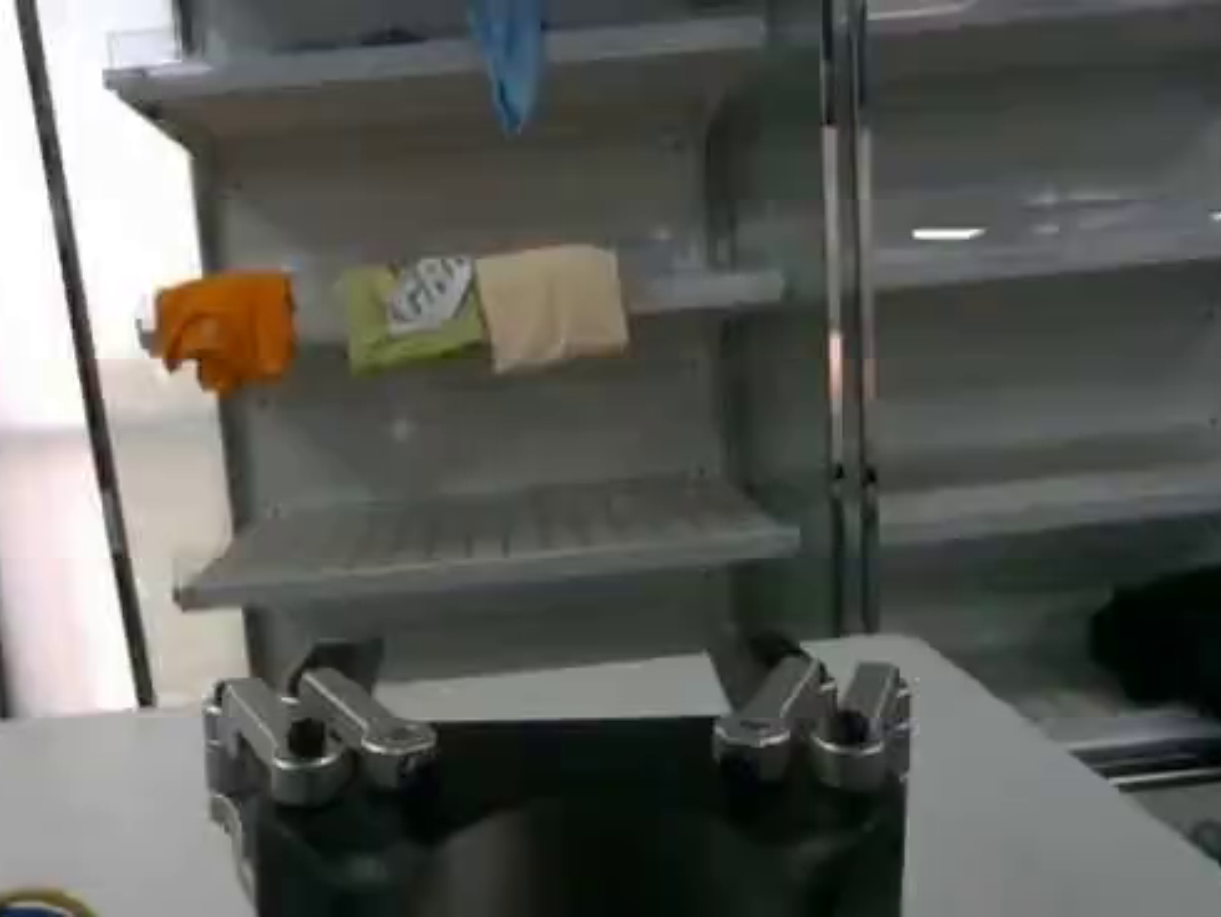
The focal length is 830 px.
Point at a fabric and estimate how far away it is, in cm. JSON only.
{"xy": [551, 287], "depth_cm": 112.8}
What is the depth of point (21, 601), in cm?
183.1
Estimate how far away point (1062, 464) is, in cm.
141.3
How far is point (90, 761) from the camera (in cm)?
57.0
